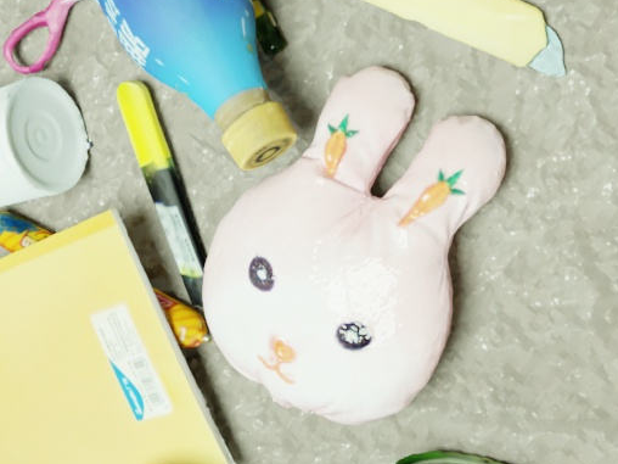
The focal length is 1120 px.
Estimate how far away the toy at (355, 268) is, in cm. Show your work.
Opposite edges: (407, 80), (256, 383)
Physical size ≈ 15.2 cm
Size in pixels = √((407 - 256)² + (383 - 80)²) = 339 px
Depth = focal length × physical size / size in pixels = 1120 × 15.2 / 339 = 50.2 cm
